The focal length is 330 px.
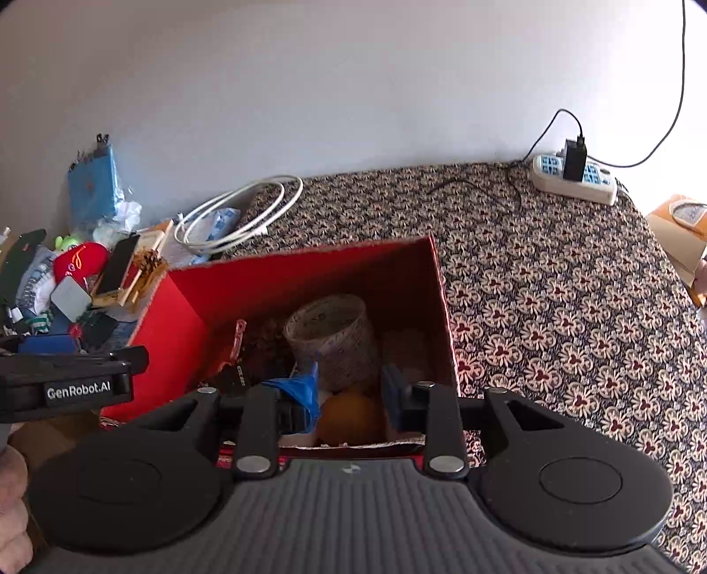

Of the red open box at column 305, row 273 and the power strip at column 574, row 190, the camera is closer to the red open box.
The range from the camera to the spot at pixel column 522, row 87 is 470 mm.
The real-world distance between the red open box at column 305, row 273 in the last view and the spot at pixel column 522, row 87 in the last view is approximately 528 mm.
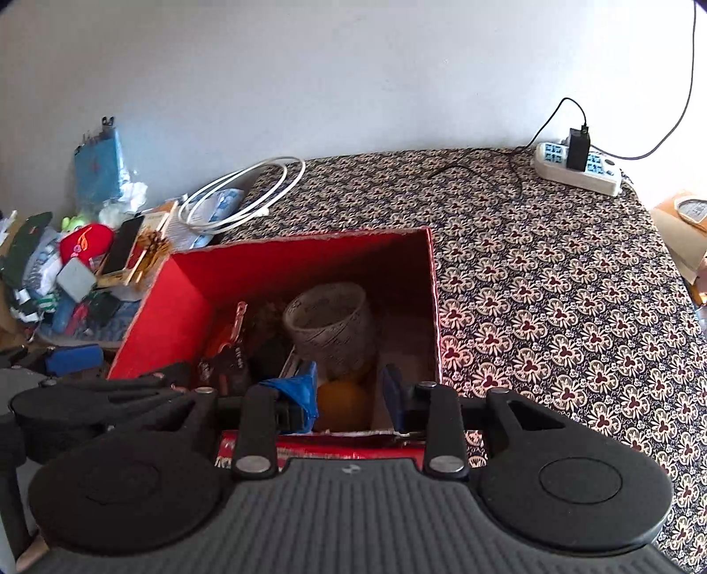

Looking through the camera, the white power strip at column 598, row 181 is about 425 mm away.
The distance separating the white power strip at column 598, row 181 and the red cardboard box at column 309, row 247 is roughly 489 mm.
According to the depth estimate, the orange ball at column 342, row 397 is 280 mm from the camera.
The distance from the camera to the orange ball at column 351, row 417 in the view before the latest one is 265 mm.
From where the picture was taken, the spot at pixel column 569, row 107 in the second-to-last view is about 471 mm away.
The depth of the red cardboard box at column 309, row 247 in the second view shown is 314 mm.
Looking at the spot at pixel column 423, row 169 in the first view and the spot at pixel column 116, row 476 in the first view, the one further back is the spot at pixel column 423, row 169 in the first view.
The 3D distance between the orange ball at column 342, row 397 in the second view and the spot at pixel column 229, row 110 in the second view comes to 627 mm.
